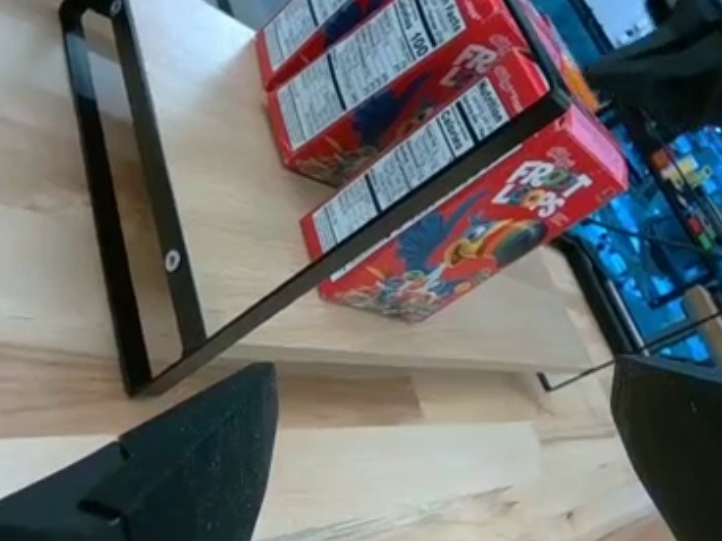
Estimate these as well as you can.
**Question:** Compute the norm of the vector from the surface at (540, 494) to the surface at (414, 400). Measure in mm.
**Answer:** 137 millimeters

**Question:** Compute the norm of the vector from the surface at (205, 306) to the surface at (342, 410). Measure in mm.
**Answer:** 126 millimeters

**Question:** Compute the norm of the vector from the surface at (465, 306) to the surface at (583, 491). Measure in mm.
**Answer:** 225 millimeters

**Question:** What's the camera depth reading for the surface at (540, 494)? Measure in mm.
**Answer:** 428 millimeters

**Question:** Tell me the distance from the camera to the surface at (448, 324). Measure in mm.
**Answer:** 336 millimeters

